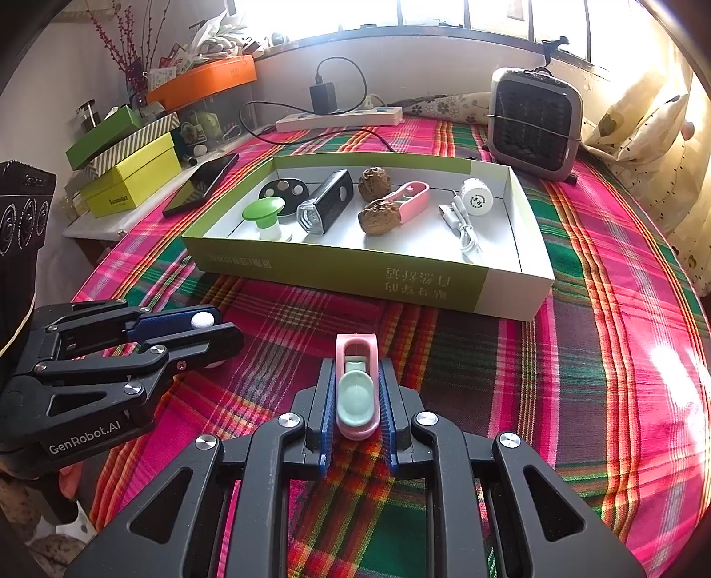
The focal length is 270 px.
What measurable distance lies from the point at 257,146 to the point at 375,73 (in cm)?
30.8

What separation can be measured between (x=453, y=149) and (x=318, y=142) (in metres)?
0.208

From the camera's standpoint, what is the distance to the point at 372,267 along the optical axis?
139 millimetres

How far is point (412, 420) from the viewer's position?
0.256 ft

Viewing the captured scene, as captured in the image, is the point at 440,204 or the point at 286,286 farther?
the point at 440,204

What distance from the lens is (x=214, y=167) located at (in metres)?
0.354

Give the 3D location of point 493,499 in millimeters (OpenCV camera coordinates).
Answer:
(40, 57, 55)

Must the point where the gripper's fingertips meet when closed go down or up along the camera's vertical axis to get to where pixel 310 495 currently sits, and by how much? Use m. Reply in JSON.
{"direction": "down", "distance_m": 0.047}

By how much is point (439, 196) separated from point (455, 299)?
0.128 metres

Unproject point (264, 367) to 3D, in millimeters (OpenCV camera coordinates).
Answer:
(-48, 37, 139)

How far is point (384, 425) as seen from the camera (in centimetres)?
8.4

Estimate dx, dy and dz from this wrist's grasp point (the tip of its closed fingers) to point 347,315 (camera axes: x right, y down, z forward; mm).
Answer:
(-5, -27, 26)

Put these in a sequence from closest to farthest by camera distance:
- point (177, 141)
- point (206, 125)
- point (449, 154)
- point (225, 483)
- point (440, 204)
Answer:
point (225, 483), point (440, 204), point (449, 154), point (206, 125), point (177, 141)

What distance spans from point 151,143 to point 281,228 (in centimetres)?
42.6

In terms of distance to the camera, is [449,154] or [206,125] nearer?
[449,154]

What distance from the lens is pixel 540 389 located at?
0.109 m

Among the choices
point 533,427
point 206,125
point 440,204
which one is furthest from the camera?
point 206,125

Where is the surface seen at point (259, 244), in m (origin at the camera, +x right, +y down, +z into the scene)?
(-0.054, -0.031, 0.151)

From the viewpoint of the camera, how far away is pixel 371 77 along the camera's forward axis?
453 millimetres

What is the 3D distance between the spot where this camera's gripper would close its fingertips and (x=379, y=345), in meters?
0.020

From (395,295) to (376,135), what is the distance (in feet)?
1.046

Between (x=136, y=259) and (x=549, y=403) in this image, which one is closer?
(x=549, y=403)

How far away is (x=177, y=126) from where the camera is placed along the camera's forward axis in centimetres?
40.5

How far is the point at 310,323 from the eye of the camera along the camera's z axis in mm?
155

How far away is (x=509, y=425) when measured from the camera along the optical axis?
10.1cm

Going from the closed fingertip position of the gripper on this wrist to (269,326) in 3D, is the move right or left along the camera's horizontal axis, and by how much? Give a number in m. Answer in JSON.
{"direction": "left", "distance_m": 0.051}

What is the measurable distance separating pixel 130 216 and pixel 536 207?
1.927ft
